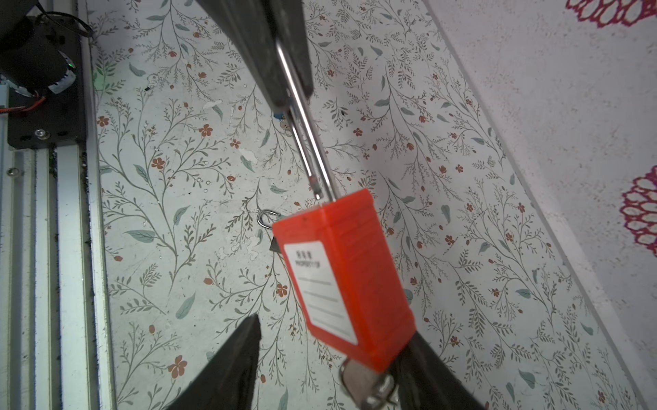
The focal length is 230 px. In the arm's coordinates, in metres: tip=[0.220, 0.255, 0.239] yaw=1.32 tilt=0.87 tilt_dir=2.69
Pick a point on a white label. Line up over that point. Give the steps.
White label: at (306, 254)
Where the gripper would land: (323, 329)
Gap right in the picture: about -0.013 m
Gap up in the picture: about 0.023 m
Picture right, in the arm's axes = (cos(yaw), sin(yaw)) = (cos(1.32), sin(1.32)) = (0.248, 0.969)
Picture up, in the arm's axes = (-sin(yaw), cos(yaw)) = (-0.969, 0.248)
Move = gap right * picture right + gap up * picture up = -0.013 * (0.248, 0.969) + 0.023 * (-0.969, 0.248) = (-0.026, -0.007) m
Target = tip + move = (0.220, 0.255) + (-0.026, -0.007) = (0.194, 0.248) m
Distance to move = sqrt((-0.026)^2 + (-0.007)^2) = 0.027 m
Lined up already (within 0.02 m)? 0.027 >= 0.02, so no
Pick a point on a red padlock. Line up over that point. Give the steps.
Red padlock: at (332, 240)
Where the gripper would land: (323, 329)
Gap right in the picture: about -0.008 m (as if seen from straight overhead; perspective puts the point's pixel right of the landing spot)
Gap up in the picture: about 0.025 m
Picture right, in the arm's axes = (cos(yaw), sin(yaw)) = (cos(1.32), sin(1.32)) = (0.248, 0.969)
Picture up, in the arm's axes = (-sin(yaw), cos(yaw)) = (-0.969, 0.248)
Move = gap right * picture right + gap up * picture up = -0.008 * (0.248, 0.969) + 0.025 * (-0.969, 0.248) = (-0.026, -0.002) m
Target = tip + move = (0.220, 0.255) + (-0.026, -0.002) = (0.194, 0.253) m
Distance to move = sqrt((-0.026)^2 + (-0.002)^2) = 0.026 m
Lined up already (within 0.02 m)? 0.026 >= 0.02, so no
